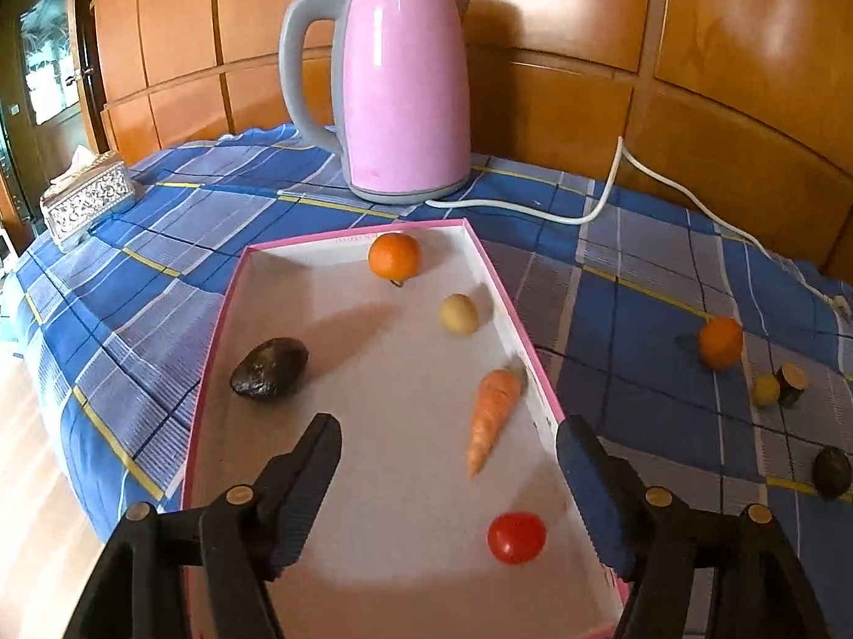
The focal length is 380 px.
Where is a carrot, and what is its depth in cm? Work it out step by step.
Position in the image: (500, 390)
Edge pixels: (467, 451), (509, 371)
Apparent size = sqrt((509 - 467)^2 + (451 - 371)^2) = 90 px
Physical size ≈ 4.9 cm
Distance = focal length * physical size / apparent size = 380 * 4.9 / 90 = 20.7 cm
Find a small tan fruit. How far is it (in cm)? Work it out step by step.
Position in the image: (458, 315)
Edge pixels: (459, 294), (459, 334)
Apparent size = 334 - 294 = 40 px
Physical size ≈ 2.6 cm
Distance = focal length * physical size / apparent size = 380 * 2.6 / 40 = 24.7 cm
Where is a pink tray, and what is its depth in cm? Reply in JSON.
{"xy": [397, 593], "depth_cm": 13.6}
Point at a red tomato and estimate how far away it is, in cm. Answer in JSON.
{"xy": [517, 537], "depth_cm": 13.8}
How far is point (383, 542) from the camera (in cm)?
15.4
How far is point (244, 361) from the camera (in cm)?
19.8
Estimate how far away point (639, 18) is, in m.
0.306
